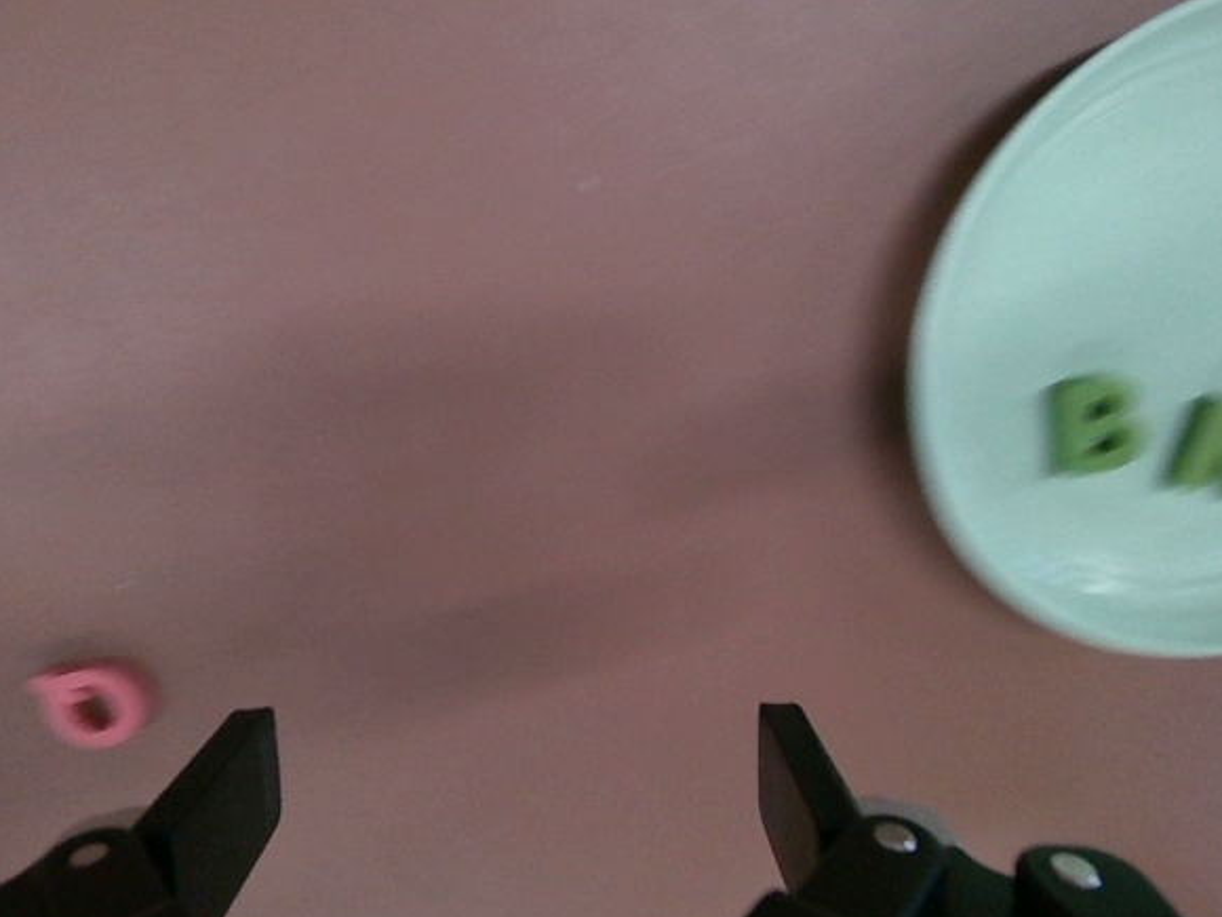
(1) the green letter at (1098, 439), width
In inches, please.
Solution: 1.0 in
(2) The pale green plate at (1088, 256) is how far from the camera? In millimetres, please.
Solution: 247 mm
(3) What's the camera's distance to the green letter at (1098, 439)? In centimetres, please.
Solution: 25.9 cm
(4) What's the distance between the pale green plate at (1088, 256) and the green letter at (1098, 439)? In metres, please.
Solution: 0.058 m
